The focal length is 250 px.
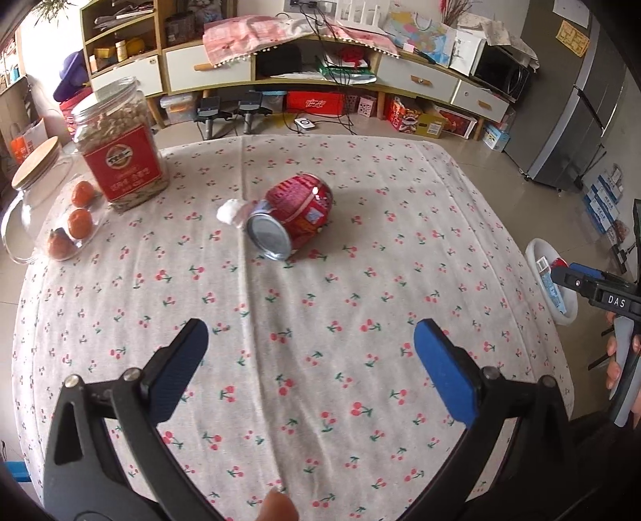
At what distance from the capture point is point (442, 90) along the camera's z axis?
93.7 centimetres

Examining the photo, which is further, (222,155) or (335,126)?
(335,126)

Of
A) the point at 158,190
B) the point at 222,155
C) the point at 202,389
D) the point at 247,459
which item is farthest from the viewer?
the point at 222,155

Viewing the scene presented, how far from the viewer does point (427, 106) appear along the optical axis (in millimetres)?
1130

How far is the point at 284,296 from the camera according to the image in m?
0.215

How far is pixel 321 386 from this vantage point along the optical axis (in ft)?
0.573

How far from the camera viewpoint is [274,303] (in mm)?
209

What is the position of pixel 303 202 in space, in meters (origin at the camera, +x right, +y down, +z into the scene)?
(-0.007, -0.049, 0.239)

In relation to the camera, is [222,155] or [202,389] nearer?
[202,389]

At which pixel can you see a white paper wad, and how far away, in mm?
(229,211), 231 mm

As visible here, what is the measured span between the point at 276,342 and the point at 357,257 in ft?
0.380

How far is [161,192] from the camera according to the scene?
0.869 feet

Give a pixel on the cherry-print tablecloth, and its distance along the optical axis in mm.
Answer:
(360, 224), 272 mm

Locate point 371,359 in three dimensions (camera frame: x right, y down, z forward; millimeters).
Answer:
(52, 91, 190)

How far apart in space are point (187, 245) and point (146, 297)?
6.9 cm

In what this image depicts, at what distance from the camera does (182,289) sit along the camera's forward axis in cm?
20.2

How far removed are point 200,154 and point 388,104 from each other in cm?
112.8

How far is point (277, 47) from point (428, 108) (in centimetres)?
89.6

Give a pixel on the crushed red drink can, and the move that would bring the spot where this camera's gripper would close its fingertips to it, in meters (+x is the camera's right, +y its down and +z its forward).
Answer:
[294,216], offset (-0.014, -0.068, 0.101)

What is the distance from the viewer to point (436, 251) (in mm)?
262
